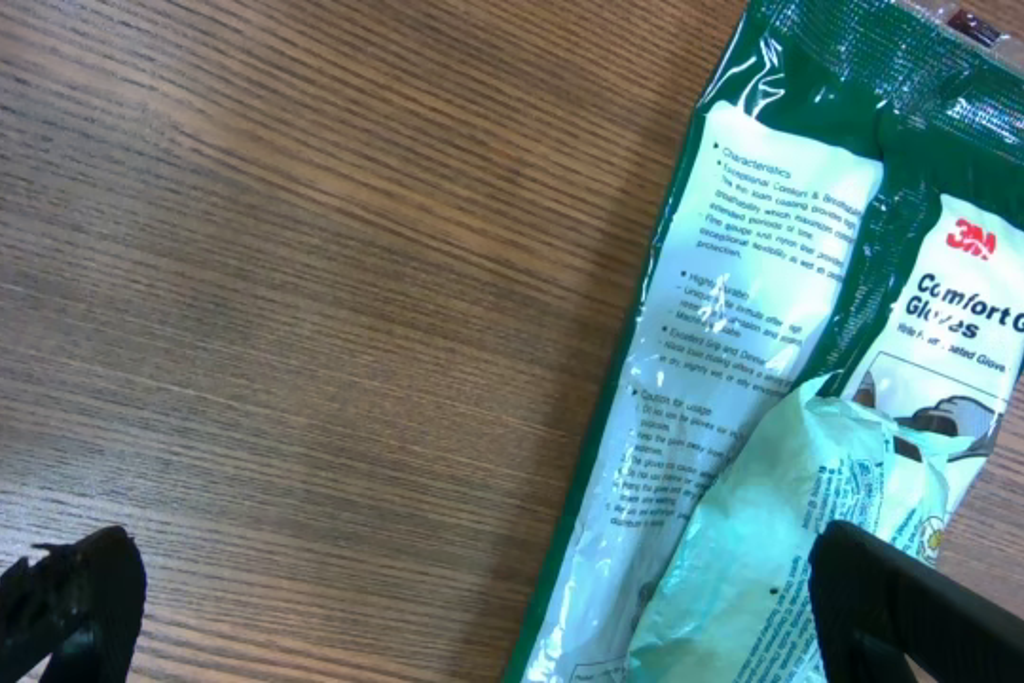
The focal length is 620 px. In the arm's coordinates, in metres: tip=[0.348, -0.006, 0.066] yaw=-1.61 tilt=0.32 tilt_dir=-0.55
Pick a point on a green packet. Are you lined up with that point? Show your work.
Green packet: at (858, 105)
Going straight down, the gripper lands at: (441, 413)
Error right in the image ≈ 0.110 m
Error up in the image ≈ 0.084 m
Image right, in the arm's axes = (cos(yaw), sin(yaw)) = (cos(-1.61), sin(-1.61)) = (-0.039, -0.999)
Image up, in the arm's axes = (-sin(yaw), cos(yaw)) = (0.999, -0.039)
Move = error right × image right + error up × image up = 0.110 × (-0.039, -0.999) + 0.084 × (0.999, -0.039) = (0.080, -0.113) m
New position = tip + move = (0.348, -0.006) + (0.080, -0.113) = (0.428, -0.119) m
Distance to move = √(0.080² + (-0.113)²) = 0.138 m
Lined up (within 0.02 m)? 0.138 ≥ 0.02, so no
